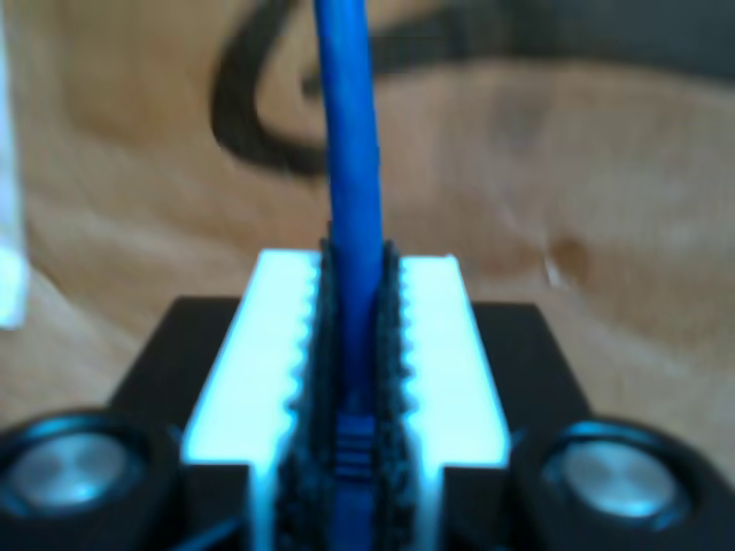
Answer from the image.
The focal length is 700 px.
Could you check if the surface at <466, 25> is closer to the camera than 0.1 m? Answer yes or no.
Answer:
No.
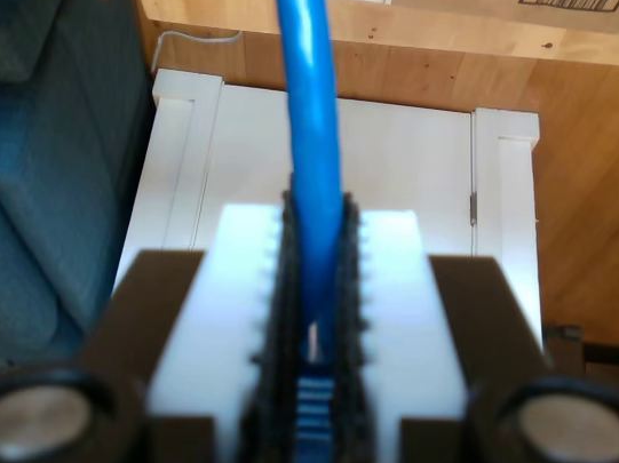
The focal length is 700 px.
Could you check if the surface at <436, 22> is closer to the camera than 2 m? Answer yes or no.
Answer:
Yes.
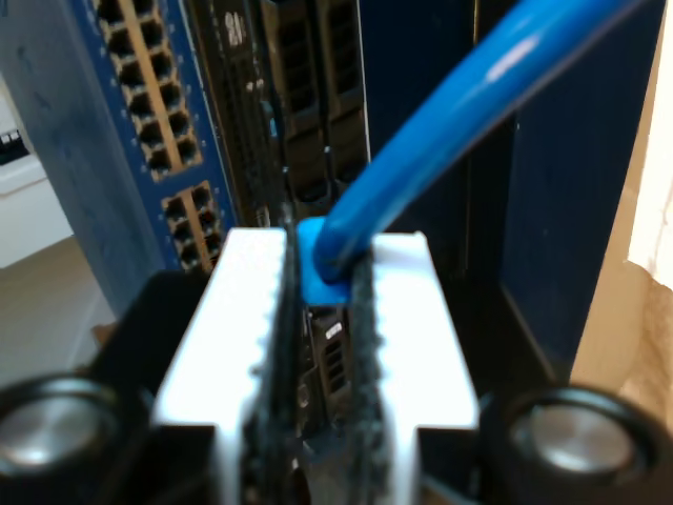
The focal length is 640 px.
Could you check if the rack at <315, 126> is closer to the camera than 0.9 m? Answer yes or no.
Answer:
Yes.
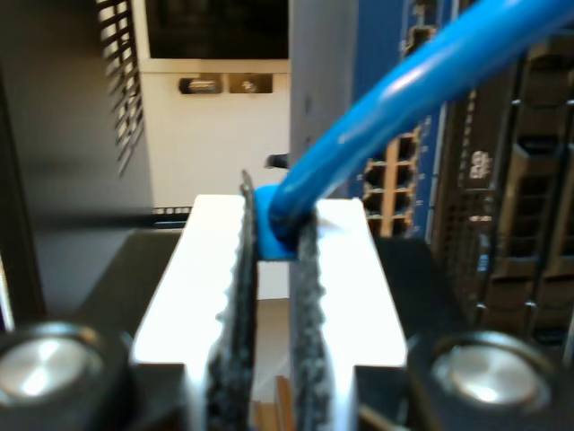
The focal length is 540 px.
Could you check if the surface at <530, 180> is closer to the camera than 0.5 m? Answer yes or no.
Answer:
Yes.
